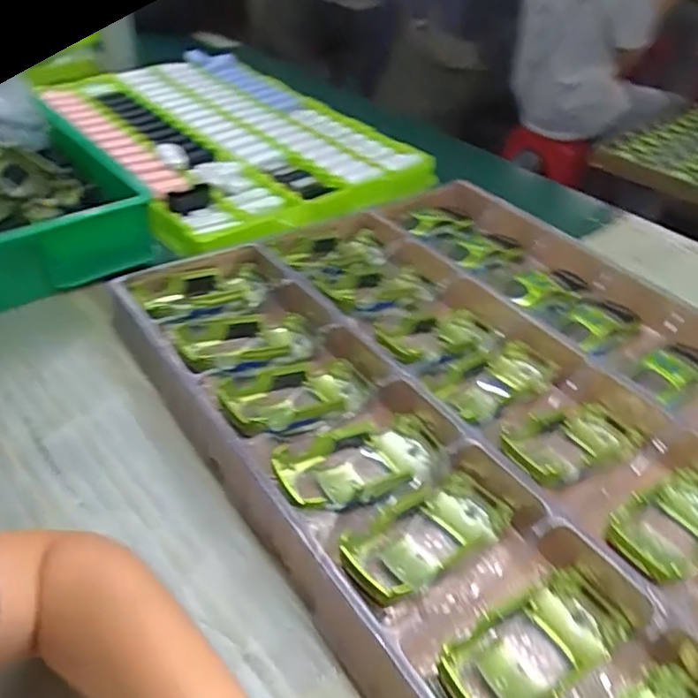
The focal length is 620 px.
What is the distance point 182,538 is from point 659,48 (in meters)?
2.73

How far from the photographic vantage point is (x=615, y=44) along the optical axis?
1.73 m

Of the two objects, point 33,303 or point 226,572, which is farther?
point 33,303

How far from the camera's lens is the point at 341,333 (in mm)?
533

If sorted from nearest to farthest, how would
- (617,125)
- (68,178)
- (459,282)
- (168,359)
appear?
1. (168,359)
2. (459,282)
3. (68,178)
4. (617,125)

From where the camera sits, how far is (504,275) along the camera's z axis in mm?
668

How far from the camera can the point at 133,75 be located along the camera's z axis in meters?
1.04

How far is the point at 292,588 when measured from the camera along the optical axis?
0.39 meters

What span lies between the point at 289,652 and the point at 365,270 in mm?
401

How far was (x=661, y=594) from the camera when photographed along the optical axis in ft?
1.18

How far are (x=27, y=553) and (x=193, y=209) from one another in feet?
1.66

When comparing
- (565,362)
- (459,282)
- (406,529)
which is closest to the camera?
(406,529)

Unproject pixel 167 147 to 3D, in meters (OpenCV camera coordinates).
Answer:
(-0.243, -0.269, 0.825)

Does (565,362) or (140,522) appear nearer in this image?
(140,522)

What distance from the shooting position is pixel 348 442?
0.47 metres

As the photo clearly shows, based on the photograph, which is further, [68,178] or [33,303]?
[68,178]

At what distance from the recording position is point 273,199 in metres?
0.79

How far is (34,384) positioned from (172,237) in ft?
0.81

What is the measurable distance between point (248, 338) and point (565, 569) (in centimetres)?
32.2

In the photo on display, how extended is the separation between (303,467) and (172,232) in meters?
0.38

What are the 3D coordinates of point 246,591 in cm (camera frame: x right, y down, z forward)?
(-6.6, 15.6, 39.6)

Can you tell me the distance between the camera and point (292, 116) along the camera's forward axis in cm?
98.8

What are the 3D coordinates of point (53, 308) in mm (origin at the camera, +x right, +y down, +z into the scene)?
(-291, -40, 607)
